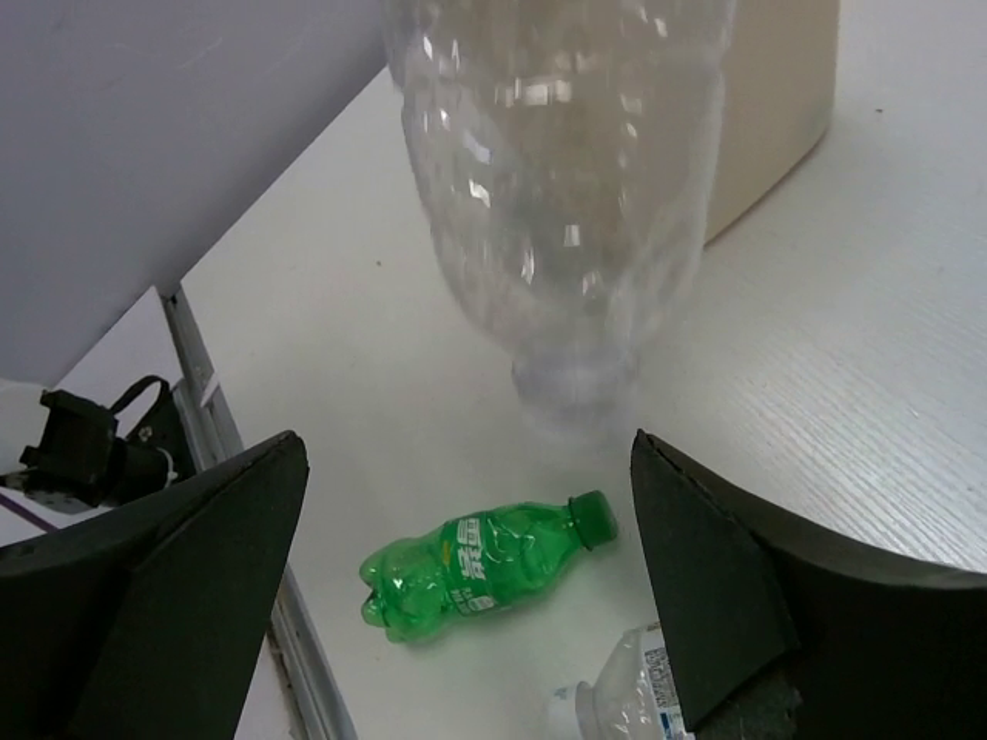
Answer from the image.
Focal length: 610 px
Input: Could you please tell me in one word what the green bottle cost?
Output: Unknown
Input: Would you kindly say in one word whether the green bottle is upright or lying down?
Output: Lying
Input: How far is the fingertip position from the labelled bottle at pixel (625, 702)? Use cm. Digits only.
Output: 19.3
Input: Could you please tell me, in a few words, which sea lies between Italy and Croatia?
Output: The Adriatic Sea
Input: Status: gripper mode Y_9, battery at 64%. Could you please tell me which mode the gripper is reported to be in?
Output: The gripper is in mode Y_9.
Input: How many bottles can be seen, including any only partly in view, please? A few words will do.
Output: Three bottles
